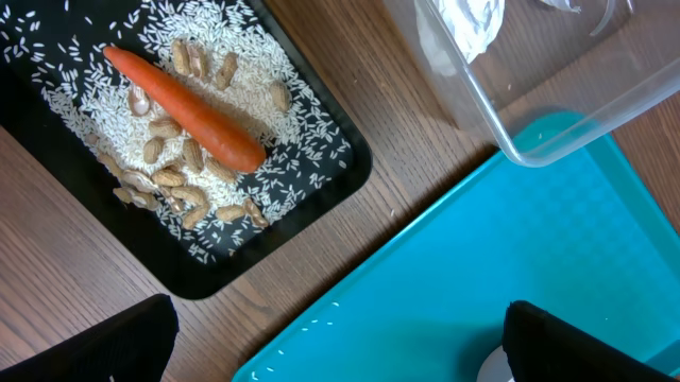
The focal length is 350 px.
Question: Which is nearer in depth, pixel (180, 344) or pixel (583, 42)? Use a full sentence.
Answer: Looking at pixel (180, 344) and pixel (583, 42), the camera sits closer to pixel (583, 42).

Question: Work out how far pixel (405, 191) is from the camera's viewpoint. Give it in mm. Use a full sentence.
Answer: Pixel (405, 191) is at a depth of 295 mm.

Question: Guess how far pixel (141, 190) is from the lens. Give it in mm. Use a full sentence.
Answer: The camera sees pixel (141, 190) at a depth of 273 mm.

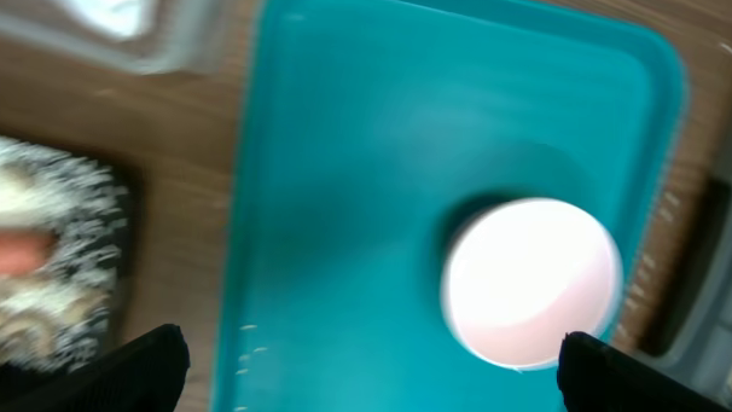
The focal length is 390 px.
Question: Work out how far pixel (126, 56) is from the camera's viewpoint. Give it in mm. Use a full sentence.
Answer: Pixel (126, 56) is at a depth of 264 mm.

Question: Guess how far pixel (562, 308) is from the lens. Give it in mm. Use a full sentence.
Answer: The camera sees pixel (562, 308) at a depth of 294 mm.

